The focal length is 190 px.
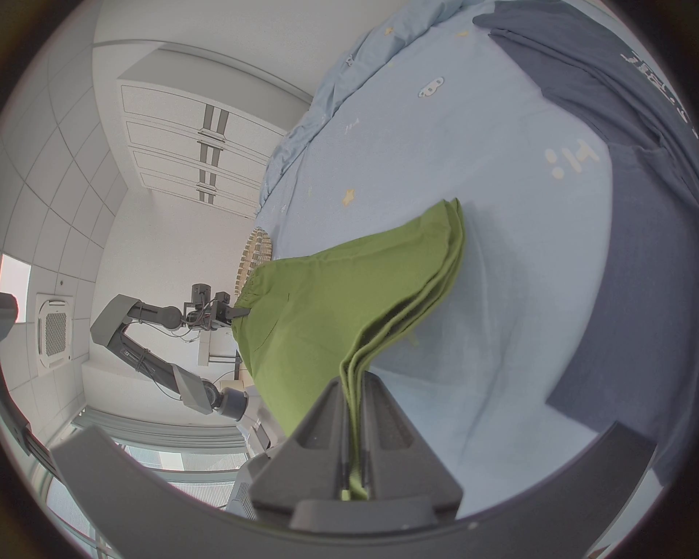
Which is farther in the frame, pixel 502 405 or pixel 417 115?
pixel 417 115

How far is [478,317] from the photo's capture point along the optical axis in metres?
0.127

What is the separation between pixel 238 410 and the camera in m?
0.394

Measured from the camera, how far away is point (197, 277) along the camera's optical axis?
2.623 meters

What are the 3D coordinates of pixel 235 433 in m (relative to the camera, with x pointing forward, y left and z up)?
(2.515, 2.054, -2.771)

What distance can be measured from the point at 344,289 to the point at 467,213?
0.494ft

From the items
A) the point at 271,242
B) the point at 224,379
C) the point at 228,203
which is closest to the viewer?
the point at 271,242

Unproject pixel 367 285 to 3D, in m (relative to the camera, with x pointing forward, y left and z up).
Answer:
(0.194, -0.020, -0.006)

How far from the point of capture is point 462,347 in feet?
0.430

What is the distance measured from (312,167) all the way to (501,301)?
23.04 inches

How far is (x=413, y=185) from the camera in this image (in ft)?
0.672

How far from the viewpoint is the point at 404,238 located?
0.175 metres

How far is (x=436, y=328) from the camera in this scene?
153 mm

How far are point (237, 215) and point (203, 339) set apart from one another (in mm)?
2139

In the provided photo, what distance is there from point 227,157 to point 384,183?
1.812 metres

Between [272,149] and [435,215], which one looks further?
[272,149]

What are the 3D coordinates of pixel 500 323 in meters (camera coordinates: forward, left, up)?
(0.113, -0.111, -0.031)

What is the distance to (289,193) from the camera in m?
0.663

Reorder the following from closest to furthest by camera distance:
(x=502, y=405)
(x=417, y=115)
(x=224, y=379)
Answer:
(x=502, y=405) → (x=417, y=115) → (x=224, y=379)

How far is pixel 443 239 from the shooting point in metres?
0.135

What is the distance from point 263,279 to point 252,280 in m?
0.047

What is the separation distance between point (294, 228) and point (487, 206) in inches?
18.18

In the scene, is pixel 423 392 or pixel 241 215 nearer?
pixel 423 392
